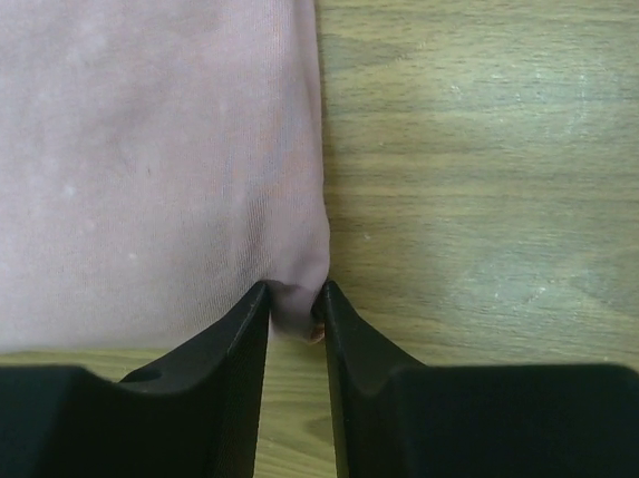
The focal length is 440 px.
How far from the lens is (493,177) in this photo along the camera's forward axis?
0.136m

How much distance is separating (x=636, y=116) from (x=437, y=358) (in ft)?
0.315

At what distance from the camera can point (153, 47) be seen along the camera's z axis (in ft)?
0.446

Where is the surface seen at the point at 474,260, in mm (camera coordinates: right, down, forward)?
(50, 7, 143)

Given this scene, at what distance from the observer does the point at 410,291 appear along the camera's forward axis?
149 mm

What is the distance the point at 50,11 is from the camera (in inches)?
5.39

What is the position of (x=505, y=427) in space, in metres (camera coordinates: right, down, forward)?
(0.013, 0.013, 0.031)

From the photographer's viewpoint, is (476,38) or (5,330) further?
(5,330)

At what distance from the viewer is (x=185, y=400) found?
5.6 centimetres

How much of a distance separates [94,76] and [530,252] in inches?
6.01

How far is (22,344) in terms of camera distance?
168 millimetres

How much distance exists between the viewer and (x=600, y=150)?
0.426ft

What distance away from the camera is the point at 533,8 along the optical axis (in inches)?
4.85

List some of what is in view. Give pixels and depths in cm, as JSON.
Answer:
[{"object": "shirt", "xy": [119, 132], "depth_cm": 14.5}]

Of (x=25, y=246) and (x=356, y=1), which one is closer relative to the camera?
(x=356, y=1)

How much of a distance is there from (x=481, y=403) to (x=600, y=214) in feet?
0.419

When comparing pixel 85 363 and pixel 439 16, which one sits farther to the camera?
pixel 85 363

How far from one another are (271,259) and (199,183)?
0.035 m
